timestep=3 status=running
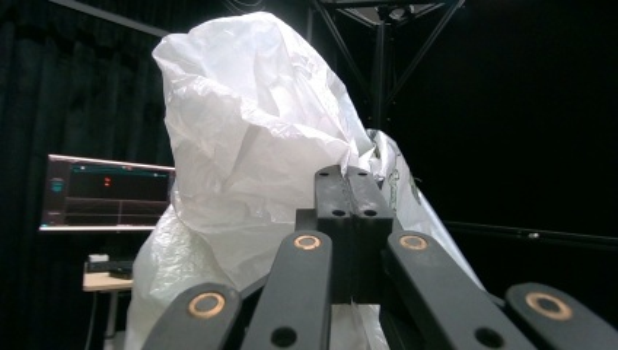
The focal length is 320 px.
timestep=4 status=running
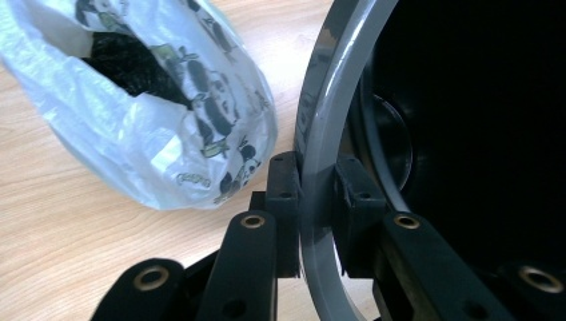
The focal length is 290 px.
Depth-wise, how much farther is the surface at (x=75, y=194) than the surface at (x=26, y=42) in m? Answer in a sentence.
How much farther the surface at (x=75, y=194) is than the surface at (x=26, y=42) from the camera: 0.16 m.
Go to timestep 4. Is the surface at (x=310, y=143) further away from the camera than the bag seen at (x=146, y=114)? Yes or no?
no
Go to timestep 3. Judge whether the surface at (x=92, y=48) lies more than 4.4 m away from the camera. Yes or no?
no
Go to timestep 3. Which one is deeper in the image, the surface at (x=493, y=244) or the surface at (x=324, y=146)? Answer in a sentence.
Between the surface at (x=324, y=146) and the surface at (x=493, y=244), the greater distance from the camera belongs to the surface at (x=493, y=244).
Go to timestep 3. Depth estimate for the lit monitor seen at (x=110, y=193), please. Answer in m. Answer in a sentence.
The lit monitor seen at (x=110, y=193) sits 1.57 m from the camera.
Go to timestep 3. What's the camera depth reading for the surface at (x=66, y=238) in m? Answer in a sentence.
The image puts the surface at (x=66, y=238) at a depth of 1.64 m.
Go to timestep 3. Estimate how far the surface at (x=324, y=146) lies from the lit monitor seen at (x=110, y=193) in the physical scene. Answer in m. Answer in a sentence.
From the lit monitor seen at (x=110, y=193) to the surface at (x=324, y=146) it is 1.76 m.
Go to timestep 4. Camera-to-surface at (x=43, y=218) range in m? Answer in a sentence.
Relative to the camera, the surface at (x=43, y=218) sits at a depth of 0.35 m.
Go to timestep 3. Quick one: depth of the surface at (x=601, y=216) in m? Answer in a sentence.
The camera is separated from the surface at (x=601, y=216) by 0.92 m.
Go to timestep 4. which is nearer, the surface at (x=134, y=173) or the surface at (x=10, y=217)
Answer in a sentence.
The nearer to the camera, of the surface at (x=134, y=173) and the surface at (x=10, y=217), is the surface at (x=134, y=173).
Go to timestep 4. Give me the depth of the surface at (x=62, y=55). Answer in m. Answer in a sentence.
The range from the camera to the surface at (x=62, y=55) is 0.22 m.
